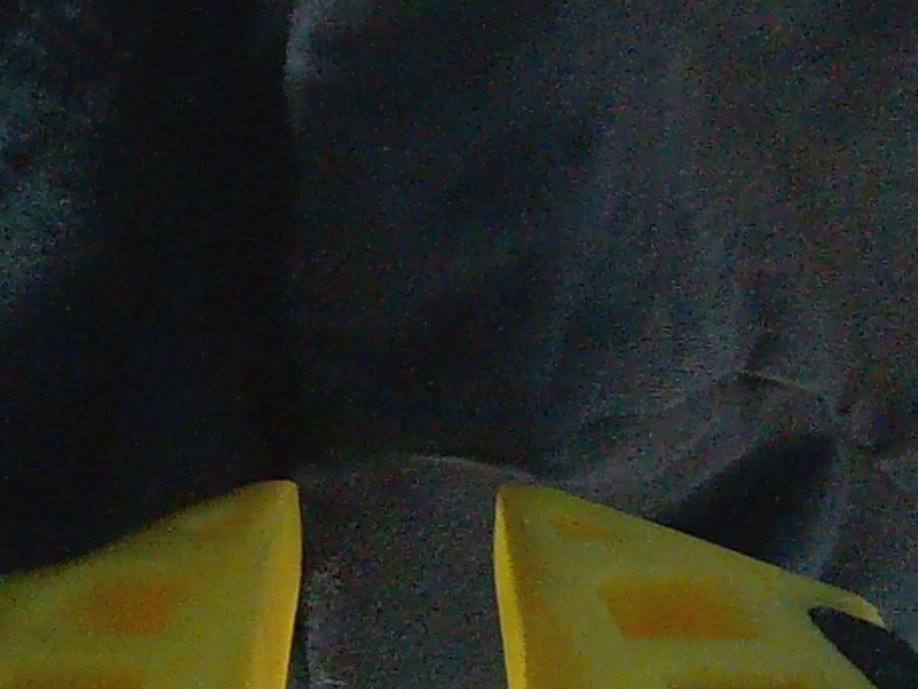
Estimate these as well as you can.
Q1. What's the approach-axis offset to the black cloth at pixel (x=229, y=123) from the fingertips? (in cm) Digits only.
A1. 0.8

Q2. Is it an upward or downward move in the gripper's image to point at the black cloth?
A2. up

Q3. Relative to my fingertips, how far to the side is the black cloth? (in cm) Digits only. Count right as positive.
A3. -1.7

